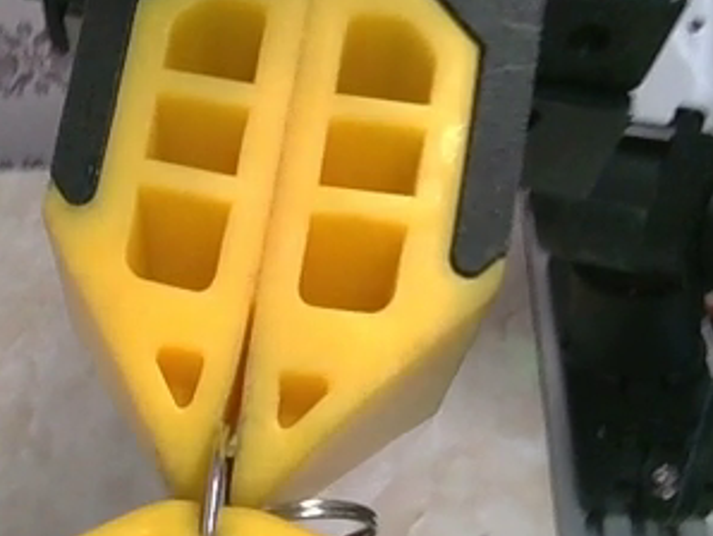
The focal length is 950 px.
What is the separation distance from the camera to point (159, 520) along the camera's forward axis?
0.09m

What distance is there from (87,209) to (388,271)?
34mm

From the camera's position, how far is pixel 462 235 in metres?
0.10

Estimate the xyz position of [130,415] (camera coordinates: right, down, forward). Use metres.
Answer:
(-0.025, 0.016, 0.103)

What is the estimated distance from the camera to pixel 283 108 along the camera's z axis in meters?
0.10

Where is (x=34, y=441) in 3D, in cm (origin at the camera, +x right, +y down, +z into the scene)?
(-17.9, 9.8, 51.1)

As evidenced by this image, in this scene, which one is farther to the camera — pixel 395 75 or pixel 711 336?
pixel 711 336

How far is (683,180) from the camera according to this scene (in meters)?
0.41

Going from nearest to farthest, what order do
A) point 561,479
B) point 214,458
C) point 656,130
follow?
point 214,458 < point 656,130 < point 561,479

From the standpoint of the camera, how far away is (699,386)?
485 mm

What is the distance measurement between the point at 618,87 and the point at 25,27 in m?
0.73

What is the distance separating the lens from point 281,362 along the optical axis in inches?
3.86

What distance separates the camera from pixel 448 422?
1.646 ft

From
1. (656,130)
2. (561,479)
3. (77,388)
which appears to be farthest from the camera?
(77,388)

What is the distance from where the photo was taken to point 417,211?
0.10 metres

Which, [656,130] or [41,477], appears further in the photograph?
[41,477]

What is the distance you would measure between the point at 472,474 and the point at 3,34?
565mm

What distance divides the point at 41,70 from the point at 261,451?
77.9cm

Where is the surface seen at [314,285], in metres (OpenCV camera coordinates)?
(-0.005, 0.002, 0.105)

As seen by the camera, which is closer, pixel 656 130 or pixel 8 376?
pixel 656 130

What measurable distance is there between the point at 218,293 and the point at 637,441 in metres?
0.40

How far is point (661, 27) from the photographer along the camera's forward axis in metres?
0.14
